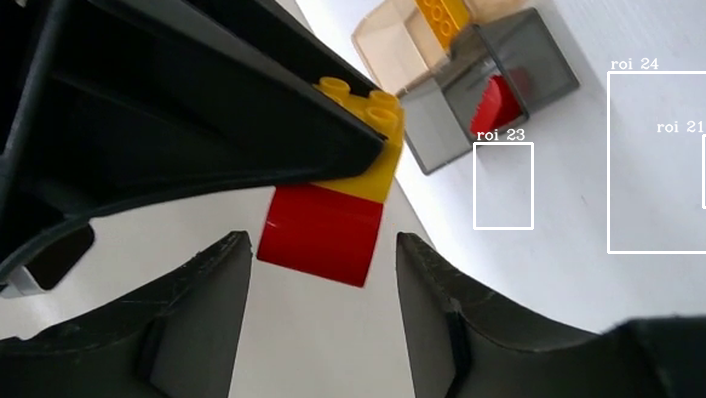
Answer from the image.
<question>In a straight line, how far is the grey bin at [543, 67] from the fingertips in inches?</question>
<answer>~12.1 in</answer>
